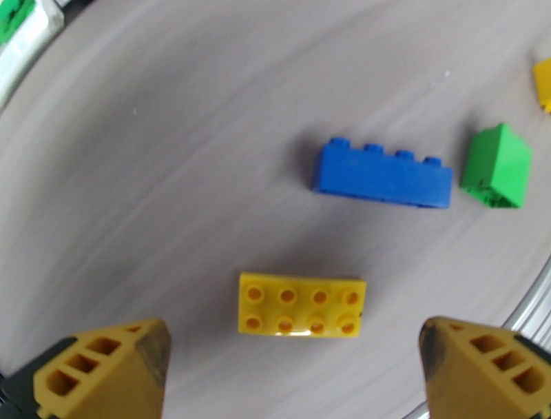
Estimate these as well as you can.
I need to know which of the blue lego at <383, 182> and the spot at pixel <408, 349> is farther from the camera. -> the spot at pixel <408, 349>
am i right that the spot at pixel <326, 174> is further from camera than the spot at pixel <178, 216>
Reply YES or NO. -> NO
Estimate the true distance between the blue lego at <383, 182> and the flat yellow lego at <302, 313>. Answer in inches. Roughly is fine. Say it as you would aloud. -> three inches
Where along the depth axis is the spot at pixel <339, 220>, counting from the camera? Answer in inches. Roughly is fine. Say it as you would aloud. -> six inches
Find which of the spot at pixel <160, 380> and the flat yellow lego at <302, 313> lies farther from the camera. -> the flat yellow lego at <302, 313>
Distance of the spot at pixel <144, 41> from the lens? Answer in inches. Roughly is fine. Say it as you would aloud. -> six inches
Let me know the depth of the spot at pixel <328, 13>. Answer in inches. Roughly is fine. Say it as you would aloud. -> six inches
